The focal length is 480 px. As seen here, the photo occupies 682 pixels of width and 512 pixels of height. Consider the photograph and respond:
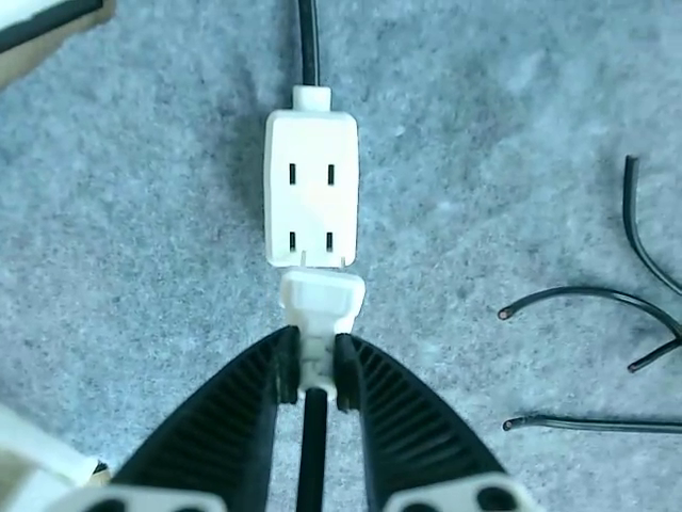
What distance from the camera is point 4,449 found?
17.2cm

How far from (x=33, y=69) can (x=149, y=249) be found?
6.5 cm

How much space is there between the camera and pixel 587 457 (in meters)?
0.226

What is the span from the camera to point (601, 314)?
0.648ft

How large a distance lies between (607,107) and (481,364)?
108 mm

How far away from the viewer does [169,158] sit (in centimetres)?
16.0

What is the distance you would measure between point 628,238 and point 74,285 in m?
0.206

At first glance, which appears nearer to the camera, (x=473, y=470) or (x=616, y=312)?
(x=473, y=470)

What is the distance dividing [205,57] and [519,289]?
0.140 meters

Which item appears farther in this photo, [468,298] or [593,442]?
[593,442]

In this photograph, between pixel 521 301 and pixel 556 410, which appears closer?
pixel 521 301

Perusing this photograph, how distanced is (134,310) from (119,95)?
0.076 meters

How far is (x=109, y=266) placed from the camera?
17.1 centimetres

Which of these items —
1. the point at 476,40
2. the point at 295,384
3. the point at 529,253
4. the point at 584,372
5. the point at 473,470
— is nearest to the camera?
the point at 473,470

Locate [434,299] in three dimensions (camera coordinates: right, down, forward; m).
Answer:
(0.032, 0.016, 0.187)

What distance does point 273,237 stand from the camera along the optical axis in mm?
153

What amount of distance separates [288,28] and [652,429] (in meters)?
0.229

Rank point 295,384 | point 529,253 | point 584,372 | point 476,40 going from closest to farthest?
point 295,384 < point 476,40 < point 529,253 < point 584,372

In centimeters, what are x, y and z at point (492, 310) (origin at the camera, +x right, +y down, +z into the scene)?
(5.6, 2.1, 19.2)

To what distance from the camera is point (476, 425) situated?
212mm

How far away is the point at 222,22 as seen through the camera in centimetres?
14.7

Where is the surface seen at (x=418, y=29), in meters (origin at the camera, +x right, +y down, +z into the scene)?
(0.021, -0.072, 0.153)

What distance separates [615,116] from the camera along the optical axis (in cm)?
16.9
